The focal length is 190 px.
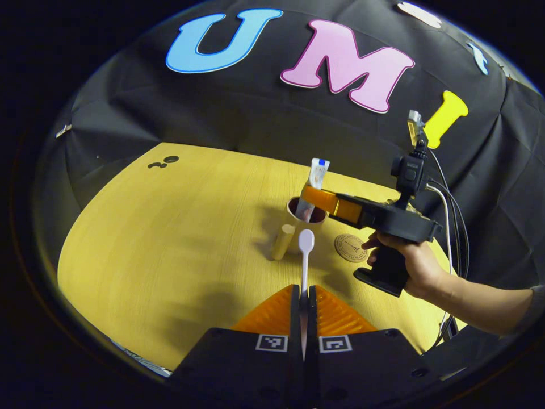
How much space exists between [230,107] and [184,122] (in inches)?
7.62

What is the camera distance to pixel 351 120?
0.494 meters

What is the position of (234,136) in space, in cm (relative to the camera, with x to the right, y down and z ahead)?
(-14.3, -27.1, 59.4)

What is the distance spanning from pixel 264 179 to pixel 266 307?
1.573 ft

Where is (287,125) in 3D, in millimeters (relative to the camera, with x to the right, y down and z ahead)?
(39, -294, 543)

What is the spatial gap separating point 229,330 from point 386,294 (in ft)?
1.221

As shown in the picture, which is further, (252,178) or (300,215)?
(252,178)

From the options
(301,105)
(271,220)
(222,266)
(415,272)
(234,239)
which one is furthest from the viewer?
(301,105)

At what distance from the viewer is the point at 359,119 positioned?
48.4 centimetres

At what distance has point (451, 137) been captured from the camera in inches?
15.99

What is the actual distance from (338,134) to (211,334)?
2.103 ft

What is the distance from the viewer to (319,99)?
45.2 centimetres

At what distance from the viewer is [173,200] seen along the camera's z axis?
405mm

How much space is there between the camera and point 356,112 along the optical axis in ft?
1.529

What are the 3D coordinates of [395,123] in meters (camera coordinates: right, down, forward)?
(0.403, -0.325, 0.457)

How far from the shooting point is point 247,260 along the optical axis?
323 millimetres

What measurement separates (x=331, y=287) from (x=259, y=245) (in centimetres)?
17.0

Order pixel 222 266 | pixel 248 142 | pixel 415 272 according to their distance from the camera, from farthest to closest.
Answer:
pixel 248 142, pixel 222 266, pixel 415 272

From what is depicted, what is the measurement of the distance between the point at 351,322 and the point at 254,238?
0.305m

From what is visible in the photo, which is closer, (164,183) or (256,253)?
(256,253)

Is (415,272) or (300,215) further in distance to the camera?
(300,215)

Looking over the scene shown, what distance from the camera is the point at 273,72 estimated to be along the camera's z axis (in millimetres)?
396

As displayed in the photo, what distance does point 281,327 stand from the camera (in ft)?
0.253
